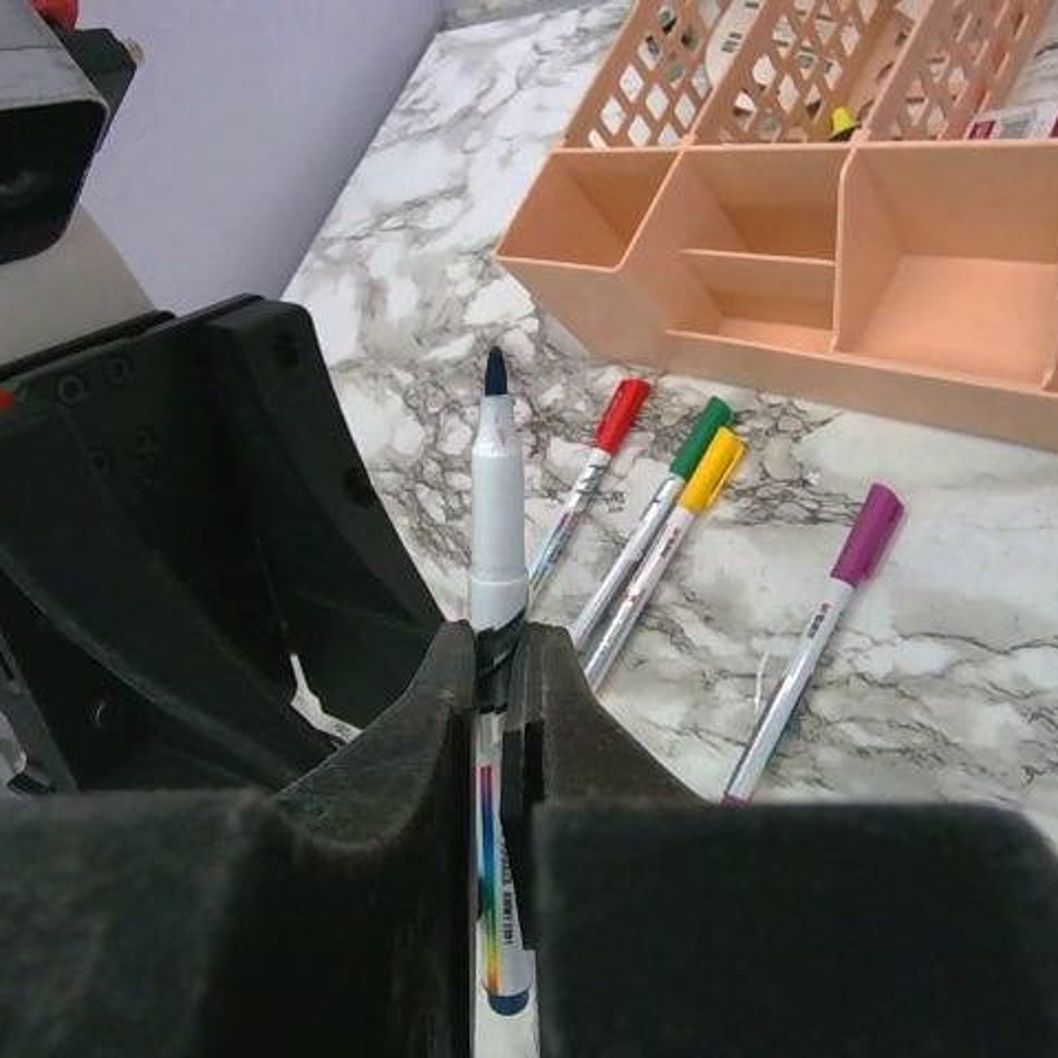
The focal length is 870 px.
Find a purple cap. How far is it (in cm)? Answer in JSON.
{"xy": [882, 508], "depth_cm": 33.5}
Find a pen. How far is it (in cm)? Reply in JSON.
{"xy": [726, 450], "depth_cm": 39.0}
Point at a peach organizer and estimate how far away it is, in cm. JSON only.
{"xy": [907, 263], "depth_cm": 35.2}
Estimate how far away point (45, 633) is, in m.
0.156
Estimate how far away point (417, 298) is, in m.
0.602
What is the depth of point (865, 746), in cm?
31.5
